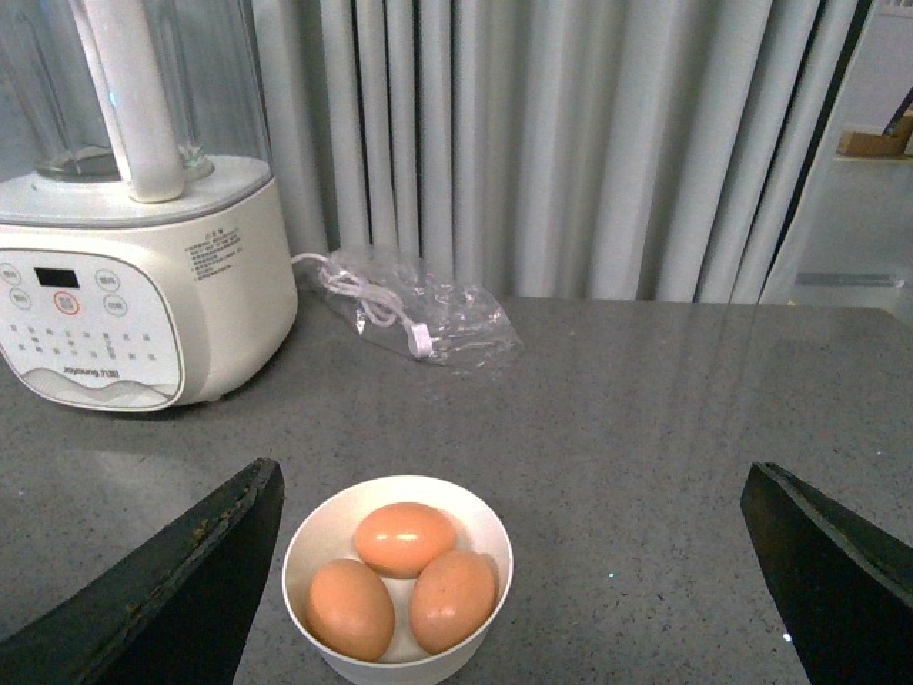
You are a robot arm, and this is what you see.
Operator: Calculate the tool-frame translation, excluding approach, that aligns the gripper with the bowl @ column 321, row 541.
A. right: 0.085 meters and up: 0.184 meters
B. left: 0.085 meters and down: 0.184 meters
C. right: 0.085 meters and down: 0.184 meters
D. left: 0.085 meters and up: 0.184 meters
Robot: B. left: 0.085 meters and down: 0.184 meters
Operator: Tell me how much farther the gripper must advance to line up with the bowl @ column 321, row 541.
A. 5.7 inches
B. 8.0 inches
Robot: A. 5.7 inches
